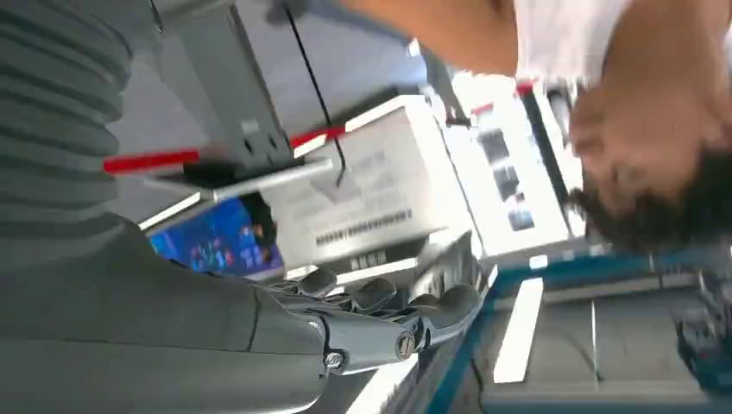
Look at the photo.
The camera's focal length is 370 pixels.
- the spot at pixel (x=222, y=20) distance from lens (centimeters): 115.9
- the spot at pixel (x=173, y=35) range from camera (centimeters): 103.9
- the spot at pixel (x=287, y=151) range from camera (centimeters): 118.4
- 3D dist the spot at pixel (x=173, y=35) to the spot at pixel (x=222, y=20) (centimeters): 18.2
